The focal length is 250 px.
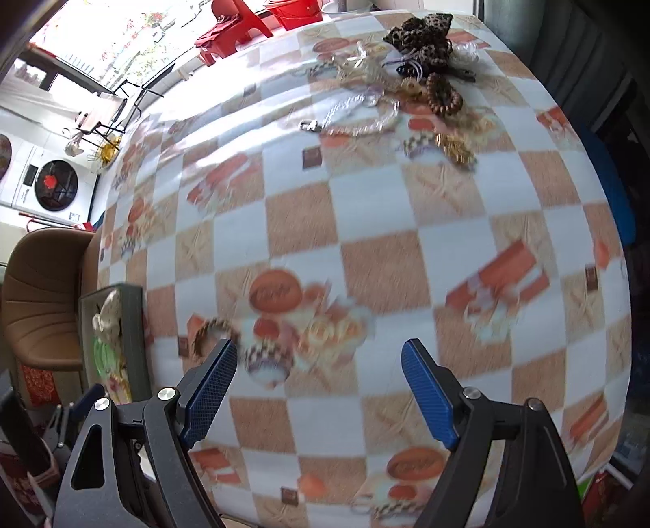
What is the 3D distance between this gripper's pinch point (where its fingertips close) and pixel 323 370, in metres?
0.084

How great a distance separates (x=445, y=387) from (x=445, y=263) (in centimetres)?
13.4

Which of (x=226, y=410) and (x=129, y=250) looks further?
(x=129, y=250)

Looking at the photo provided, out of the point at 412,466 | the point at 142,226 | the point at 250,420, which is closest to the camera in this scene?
the point at 412,466

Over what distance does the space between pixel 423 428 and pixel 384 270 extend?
14.1 cm

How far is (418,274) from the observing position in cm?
18.9

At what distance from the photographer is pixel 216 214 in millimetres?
259

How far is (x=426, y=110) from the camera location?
0.659ft

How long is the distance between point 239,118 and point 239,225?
161 millimetres

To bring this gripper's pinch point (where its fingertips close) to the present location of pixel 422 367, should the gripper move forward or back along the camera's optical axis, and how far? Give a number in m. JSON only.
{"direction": "back", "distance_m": 0.042}

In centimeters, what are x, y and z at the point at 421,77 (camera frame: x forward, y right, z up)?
(19.0, 11.2, 21.8)

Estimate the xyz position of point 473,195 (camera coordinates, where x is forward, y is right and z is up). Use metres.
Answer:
(0.181, 0.137, 0.072)

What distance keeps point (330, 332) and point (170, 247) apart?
0.228 m

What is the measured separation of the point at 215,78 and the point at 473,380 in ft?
1.794

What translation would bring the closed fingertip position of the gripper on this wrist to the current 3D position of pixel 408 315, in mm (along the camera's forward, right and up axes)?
(58, 70, 6)

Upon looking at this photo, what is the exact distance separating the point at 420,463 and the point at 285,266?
0.222 meters

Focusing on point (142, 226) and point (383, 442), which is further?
point (142, 226)

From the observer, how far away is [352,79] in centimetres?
23.0

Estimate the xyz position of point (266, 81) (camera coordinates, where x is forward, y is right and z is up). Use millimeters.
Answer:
(268, -74, 276)

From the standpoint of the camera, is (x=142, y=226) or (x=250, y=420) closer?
(x=250, y=420)

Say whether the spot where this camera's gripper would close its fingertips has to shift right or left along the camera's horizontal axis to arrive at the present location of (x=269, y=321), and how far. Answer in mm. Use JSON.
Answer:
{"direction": "left", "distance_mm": 45}

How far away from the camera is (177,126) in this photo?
0.316 metres

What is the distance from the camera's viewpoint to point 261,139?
25.5 cm

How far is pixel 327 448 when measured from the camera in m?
0.190

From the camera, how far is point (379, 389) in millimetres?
186

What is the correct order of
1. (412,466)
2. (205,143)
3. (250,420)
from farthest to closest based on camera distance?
1. (205,143)
2. (250,420)
3. (412,466)

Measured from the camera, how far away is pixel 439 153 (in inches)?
7.62
